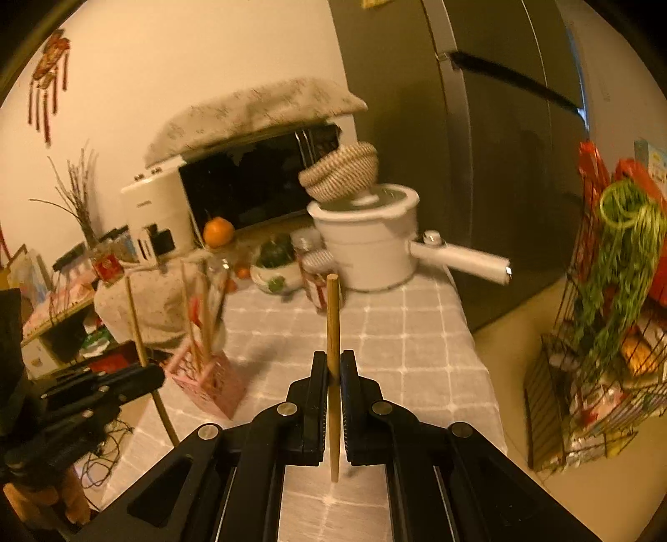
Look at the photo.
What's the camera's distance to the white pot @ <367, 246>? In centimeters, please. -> 46.4 cm
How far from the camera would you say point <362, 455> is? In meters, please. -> 0.062 m
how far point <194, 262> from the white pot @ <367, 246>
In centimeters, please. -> 53.1 cm
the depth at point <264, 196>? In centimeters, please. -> 63.7 cm
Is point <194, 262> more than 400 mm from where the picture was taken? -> yep
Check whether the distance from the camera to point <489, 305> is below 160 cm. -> yep
